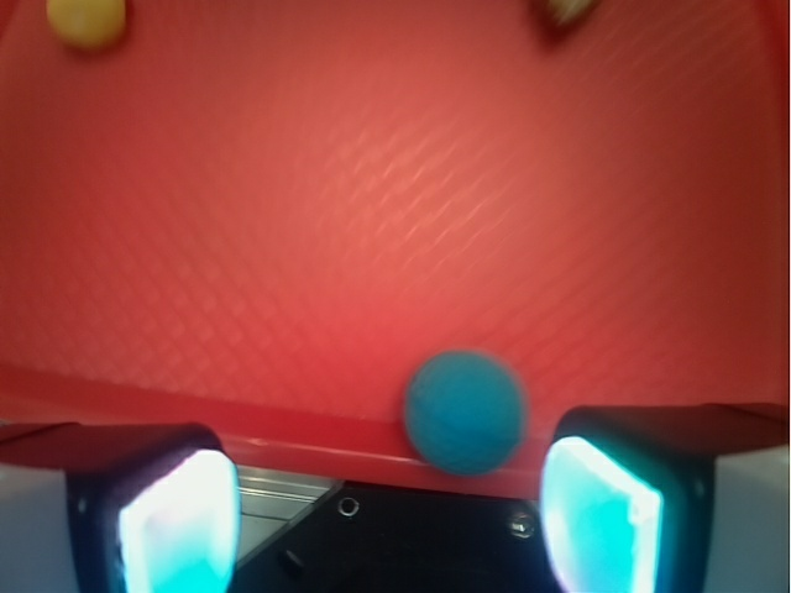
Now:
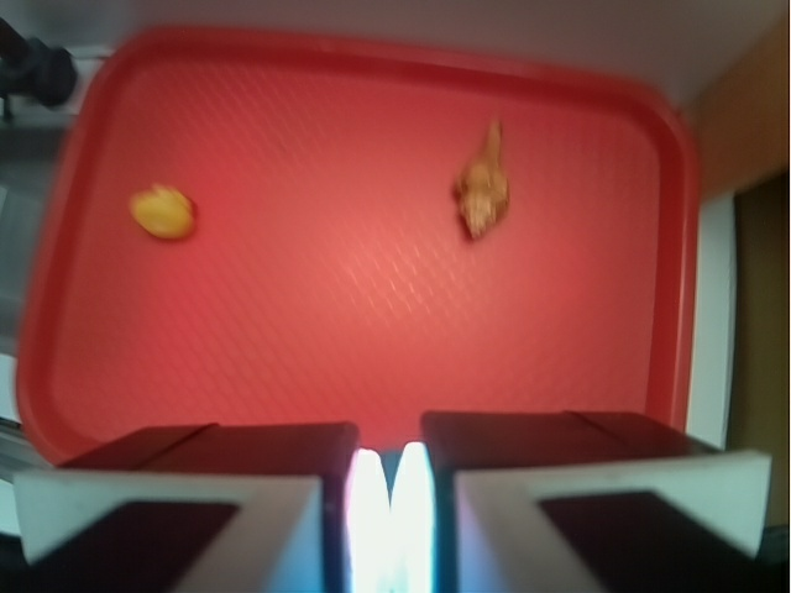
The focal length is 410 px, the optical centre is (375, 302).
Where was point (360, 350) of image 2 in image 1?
[392, 205]
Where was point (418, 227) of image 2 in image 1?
[474, 21]
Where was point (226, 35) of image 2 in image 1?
out of view
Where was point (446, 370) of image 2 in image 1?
[527, 232]
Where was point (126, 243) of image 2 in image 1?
[31, 68]
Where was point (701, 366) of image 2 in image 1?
out of view
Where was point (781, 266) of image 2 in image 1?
out of view
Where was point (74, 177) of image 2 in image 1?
out of view
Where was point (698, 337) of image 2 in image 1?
out of view
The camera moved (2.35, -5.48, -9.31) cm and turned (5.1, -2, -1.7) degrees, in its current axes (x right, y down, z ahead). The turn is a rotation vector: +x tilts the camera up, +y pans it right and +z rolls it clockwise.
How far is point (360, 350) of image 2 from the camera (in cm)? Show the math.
Same point in image 1: (392, 205)
Lens distortion: small
Without the rotation = (392, 205) rotated by (-5.1, 2, 1.7) degrees = (408, 243)
Parallax in y = 243 - 350 = -107 px
Pixels from centre = 243 - 302 = -59 px
Depth = (focal length * move down - pixels from centre * move ahead) / parallax = (410 * (-5.48) - (-59) * (-9.31)) / (-107) = (-2246.8 - 549.29) / (-107) = -2796.09 / (-107) = 26.1 cm
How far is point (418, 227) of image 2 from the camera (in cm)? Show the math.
Same point in image 1: (474, 21)
Lens distortion: too large to triangulate
Estimated depth: about 26.9 cm
